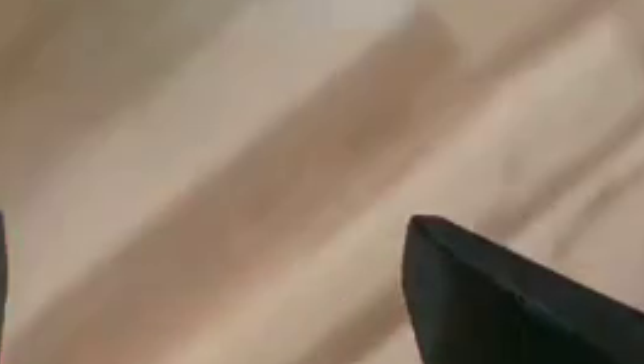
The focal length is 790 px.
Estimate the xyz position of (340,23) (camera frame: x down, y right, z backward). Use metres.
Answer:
(-0.052, 0.005, -0.261)

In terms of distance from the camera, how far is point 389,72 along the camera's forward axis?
27.0 centimetres

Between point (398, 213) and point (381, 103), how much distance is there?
0.038m

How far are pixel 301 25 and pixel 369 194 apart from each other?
0.062m

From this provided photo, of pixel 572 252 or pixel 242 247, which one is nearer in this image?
pixel 242 247

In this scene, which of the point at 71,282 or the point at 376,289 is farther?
the point at 376,289

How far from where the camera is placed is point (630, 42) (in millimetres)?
297

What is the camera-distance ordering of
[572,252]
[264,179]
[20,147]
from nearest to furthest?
[20,147] < [264,179] < [572,252]

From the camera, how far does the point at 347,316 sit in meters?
0.284

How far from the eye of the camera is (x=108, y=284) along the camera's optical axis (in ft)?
0.832

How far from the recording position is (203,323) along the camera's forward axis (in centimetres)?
26.7

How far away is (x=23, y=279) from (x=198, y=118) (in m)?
0.077

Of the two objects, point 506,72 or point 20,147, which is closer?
point 20,147

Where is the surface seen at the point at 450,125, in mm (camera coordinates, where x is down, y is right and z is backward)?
(-19, 42, -282)

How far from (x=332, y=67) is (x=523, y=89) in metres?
0.068

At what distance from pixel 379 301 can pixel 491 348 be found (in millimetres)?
197

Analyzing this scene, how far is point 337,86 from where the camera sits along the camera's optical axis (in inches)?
10.46

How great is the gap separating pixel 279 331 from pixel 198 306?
0.030 metres

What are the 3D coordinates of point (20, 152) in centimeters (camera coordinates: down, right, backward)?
(-0.9, -9.4, -23.5)

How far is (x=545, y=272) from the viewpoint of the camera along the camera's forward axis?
0.309 ft

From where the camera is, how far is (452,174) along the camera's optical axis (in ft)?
0.937

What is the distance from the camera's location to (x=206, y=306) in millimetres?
266

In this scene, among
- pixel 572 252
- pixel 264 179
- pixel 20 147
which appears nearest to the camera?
pixel 20 147
